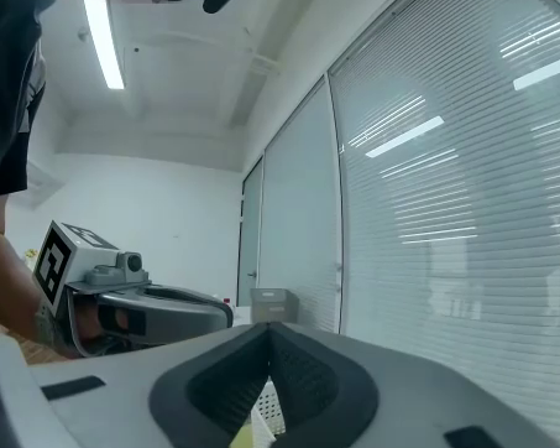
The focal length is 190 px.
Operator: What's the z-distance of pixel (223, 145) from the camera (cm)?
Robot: 274cm.
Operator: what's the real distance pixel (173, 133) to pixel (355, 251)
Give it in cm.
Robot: 294cm.
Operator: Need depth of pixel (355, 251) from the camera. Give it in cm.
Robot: 77cm.
